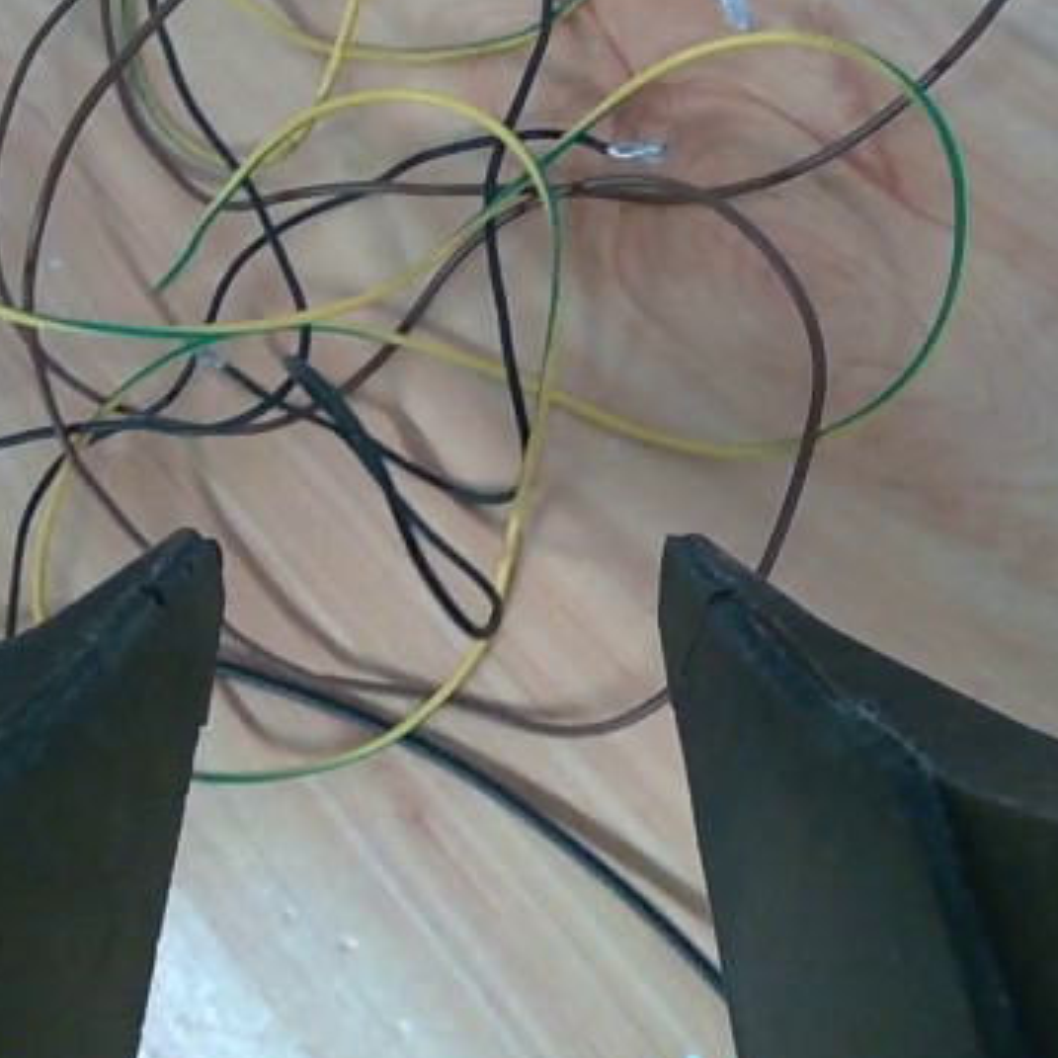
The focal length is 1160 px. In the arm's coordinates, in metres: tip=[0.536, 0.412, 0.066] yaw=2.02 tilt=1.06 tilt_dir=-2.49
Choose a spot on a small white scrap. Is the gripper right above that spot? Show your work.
Small white scrap: at (733, 1)
Where the gripper would land: (485, 567)
Offset right in the picture ≈ 0.043 m
Offset up in the picture ≈ 0.089 m
Picture right, in the arm's axes = (cos(yaw), sin(yaw)) = (cos(2.02), sin(2.02)) = (-0.434, 0.901)
Picture up, in the arm's axes = (-sin(yaw), cos(yaw)) = (-0.901, -0.434)
Move = offset right × picture right + offset up × picture up = 0.043 × (-0.434, 0.901) + 0.089 × (-0.901, -0.434) = (-0.099, 0.000) m
Target = tip + move = (0.536, 0.412) + (-0.099, 0.000) = (0.437, 0.412) m
Distance to move = √((-0.099)² + 0.000²) = 0.099 m
Lined up (within 0.02 m)? 0.099 ≥ 0.02, so no
